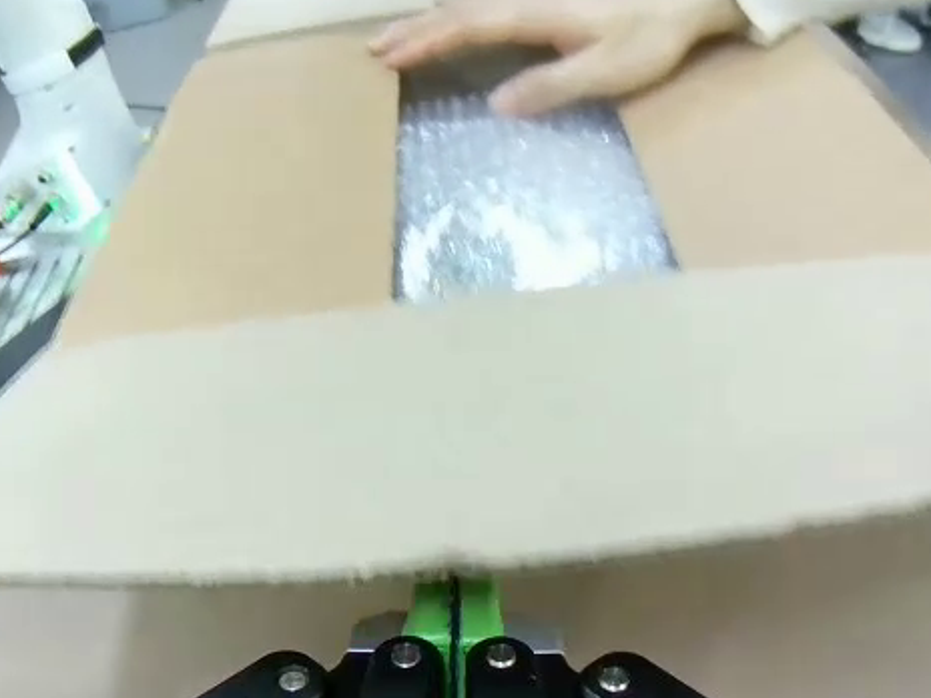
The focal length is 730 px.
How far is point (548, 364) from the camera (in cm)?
16.8
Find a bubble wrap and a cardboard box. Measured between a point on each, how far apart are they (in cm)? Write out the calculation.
Bubble wrap: at (510, 205), depth ≈ 26.3 cm
Cardboard box: at (757, 462), depth ≈ 12.1 cm
Difference in the image plane ≈ 8.1 cm
Depth difference = 26.3 - 12.1 = 14.2 cm
Distance = √(difference in the image plane² + depth difference²) = √(8.1² + 14.2²) = 16.3 cm
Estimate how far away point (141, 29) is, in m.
3.35
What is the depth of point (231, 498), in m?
0.14
